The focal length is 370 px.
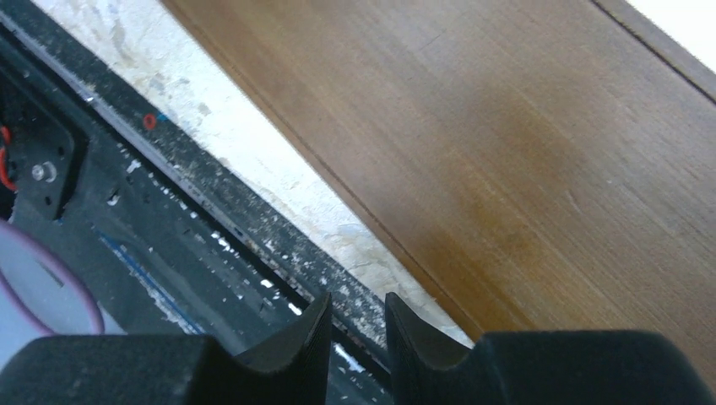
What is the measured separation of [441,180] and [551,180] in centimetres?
4.1

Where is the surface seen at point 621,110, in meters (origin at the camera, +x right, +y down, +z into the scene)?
(0.086, -0.033, 0.122)

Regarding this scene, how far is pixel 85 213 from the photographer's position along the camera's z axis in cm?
24.1

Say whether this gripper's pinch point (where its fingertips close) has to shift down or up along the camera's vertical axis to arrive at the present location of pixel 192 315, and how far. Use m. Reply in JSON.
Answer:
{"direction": "down", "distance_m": 0.029}

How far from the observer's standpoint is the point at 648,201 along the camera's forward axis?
123mm

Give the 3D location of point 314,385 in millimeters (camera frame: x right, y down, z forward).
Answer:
(-12, 41, 84)

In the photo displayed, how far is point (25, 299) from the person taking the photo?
0.943 ft

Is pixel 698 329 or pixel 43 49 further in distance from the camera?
pixel 43 49

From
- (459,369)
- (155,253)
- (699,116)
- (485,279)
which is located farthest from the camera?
(155,253)

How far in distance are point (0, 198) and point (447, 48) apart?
33.4 centimetres

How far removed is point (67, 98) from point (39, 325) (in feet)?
0.596

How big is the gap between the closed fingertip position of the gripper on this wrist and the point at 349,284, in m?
0.036

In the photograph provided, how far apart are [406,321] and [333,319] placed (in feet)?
0.304

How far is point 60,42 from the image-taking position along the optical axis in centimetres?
23.0

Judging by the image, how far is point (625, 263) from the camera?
0.130m

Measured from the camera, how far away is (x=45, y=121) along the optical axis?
227 mm

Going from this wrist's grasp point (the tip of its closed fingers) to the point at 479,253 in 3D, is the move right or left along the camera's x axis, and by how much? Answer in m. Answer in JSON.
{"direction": "right", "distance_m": 0.049}

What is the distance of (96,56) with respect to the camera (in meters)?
0.221

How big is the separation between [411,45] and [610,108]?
2.97 inches

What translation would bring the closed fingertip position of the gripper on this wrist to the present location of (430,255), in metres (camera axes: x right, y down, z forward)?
(0.031, -0.015, 0.012)

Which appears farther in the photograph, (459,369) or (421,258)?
(421,258)

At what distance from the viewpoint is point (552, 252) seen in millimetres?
139

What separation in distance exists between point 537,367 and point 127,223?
0.841 feet

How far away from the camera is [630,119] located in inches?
4.79

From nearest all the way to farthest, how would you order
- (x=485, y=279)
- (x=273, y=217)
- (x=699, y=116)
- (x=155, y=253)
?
(x=699, y=116) → (x=485, y=279) → (x=273, y=217) → (x=155, y=253)

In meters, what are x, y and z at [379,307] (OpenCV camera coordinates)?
(0.007, 0.049, 0.180)
